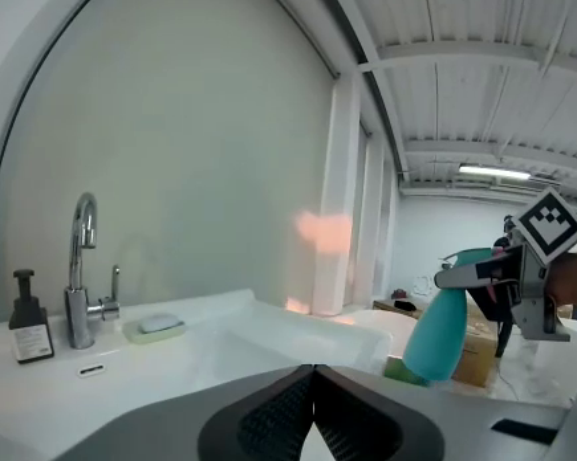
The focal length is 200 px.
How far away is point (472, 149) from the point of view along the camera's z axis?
7.503 feet

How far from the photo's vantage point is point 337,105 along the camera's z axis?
158.3 centimetres

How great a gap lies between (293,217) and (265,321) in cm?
73.1

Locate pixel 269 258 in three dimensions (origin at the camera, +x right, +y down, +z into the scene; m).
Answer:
(-0.094, 0.142, 0.996)

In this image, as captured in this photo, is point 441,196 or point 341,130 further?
point 441,196

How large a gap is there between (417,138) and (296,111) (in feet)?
8.723

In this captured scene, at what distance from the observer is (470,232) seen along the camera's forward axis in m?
3.156

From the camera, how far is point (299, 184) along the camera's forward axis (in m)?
1.208

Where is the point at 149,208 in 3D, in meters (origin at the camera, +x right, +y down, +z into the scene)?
(-0.412, -0.075, 0.547)

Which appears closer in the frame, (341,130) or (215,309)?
(215,309)

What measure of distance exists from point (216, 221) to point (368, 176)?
2159mm

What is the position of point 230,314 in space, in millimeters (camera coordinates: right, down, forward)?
(-179, 247, 556)

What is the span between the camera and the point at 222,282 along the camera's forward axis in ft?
2.478

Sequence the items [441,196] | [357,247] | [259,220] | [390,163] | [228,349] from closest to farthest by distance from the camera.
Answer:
[228,349], [259,220], [357,247], [390,163], [441,196]

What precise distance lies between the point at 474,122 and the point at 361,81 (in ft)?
5.807

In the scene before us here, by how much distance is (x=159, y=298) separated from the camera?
552mm

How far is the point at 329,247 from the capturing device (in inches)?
55.39

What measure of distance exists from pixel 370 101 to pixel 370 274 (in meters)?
1.971

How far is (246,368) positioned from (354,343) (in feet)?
0.835

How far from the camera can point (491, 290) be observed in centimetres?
17.2

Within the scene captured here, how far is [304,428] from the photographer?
7.4cm

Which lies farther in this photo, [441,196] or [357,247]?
[441,196]

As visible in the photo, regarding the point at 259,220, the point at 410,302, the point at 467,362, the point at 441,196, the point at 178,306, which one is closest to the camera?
the point at 178,306
